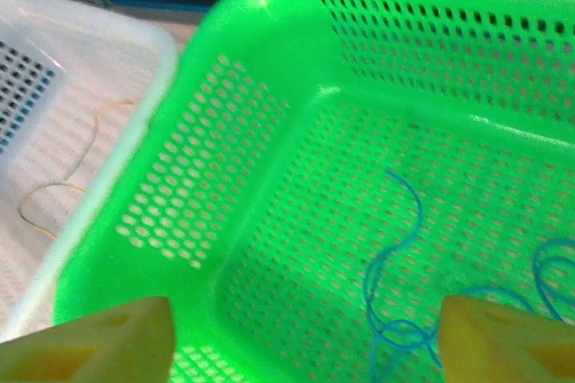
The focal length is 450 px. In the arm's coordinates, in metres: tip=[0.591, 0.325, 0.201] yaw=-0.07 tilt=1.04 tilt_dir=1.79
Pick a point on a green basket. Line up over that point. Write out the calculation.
Green basket: pixel (497, 85)
Spot straight below the gripper: (453, 368)
Error right in the image ≈ 0.053 m
Error up in the image ≈ 0.138 m
Image right, in the arm's axes = (cos(yaw), sin(yaw)) = (cos(-0.07), sin(-0.07)) = (0.998, -0.070)
Image up, in the arm's axes = (-sin(yaw), cos(yaw)) = (0.070, 0.998)
Move = error right × image right + error up × image up = 0.053 × (0.998, -0.070) + 0.138 × (0.070, 0.998) = (0.063, 0.134) m
Target = tip + move = (0.591, 0.325) + (0.063, 0.134) = (0.654, 0.459) m
Length of the move = √(0.063² + 0.134²) = 0.148 m
Lined up before moving (within 0.02 m)? 0.148 ≥ 0.02, so no
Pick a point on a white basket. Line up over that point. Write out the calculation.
White basket: pixel (105, 63)
Spot straight below the gripper: (453, 368)
Error right in the image ≈ -0.267 m
Error up in the image ≈ 0.268 m
Image right, in the arm's axes = (cos(yaw), sin(yaw)) = (cos(-0.07), sin(-0.07)) = (0.998, -0.070)
Image up, in the arm's axes = (-sin(yaw), cos(yaw)) = (0.070, 0.998)
Move = error right × image right + error up × image up = -0.267 × (0.998, -0.070) + 0.268 × (0.070, 0.998) = (-0.248, 0.286) m
Target = tip + move = (0.591, 0.325) + (-0.248, 0.286) = (0.343, 0.611) m
Length of the move = √((-0.248)² + 0.286²) = 0.379 m
Lined up before moving (within 0.02 m)? 0.379 ≥ 0.02, so no
